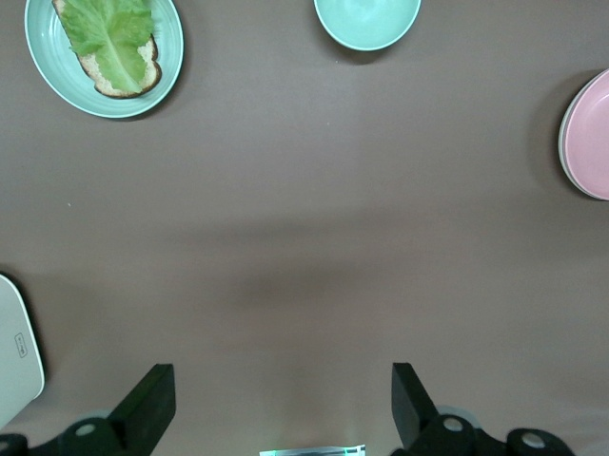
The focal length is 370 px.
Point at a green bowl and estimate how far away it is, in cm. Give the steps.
Location: (363, 24)
Edge pixels: (323, 25), (411, 25)
Apparent size = 411 − 323 = 88 px
Real size ≈ 11.1 cm
Depth = focal length × real size / apparent size = 370 × 11.1 / 88 = 46.7 cm
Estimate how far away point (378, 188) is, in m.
0.56
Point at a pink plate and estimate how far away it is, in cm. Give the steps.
Location: (584, 154)
Edge pixels: (584, 89), (584, 192)
Apparent size = 192 − 89 = 103 px
Real size ≈ 14.8 cm
Depth = focal length × real size / apparent size = 370 × 14.8 / 103 = 53.2 cm
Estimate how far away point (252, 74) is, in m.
0.52
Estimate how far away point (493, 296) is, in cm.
61.1
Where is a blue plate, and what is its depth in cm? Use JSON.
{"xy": [58, 66], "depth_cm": 49.5}
